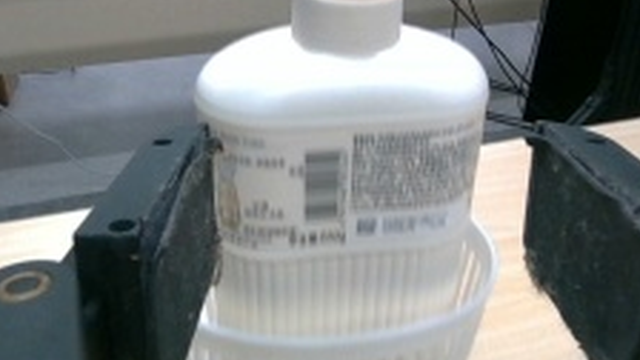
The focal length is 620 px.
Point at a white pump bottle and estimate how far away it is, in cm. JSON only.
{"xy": [341, 101], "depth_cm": 18.9}
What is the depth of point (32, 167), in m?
1.732
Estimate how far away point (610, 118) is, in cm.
148.0
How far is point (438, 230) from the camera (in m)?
0.215
